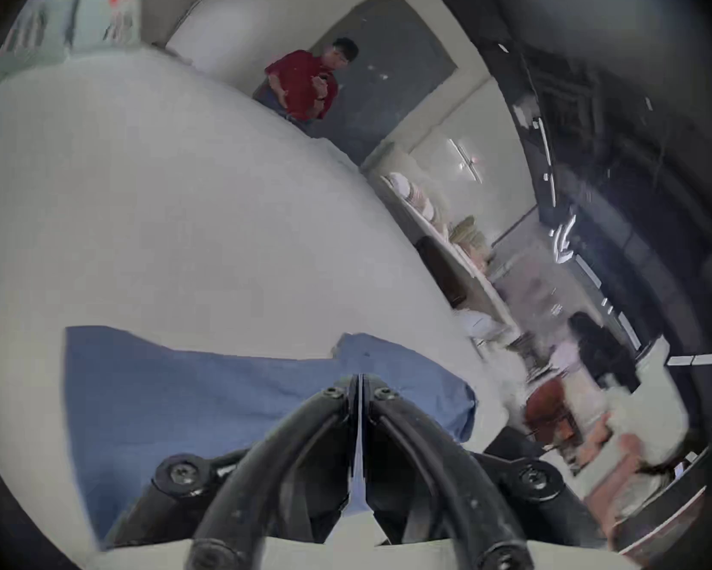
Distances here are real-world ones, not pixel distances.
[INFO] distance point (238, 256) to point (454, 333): 66 cm
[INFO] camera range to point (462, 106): 257 cm
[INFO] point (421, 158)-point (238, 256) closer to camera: point (238, 256)
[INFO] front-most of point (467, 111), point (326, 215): point (326, 215)
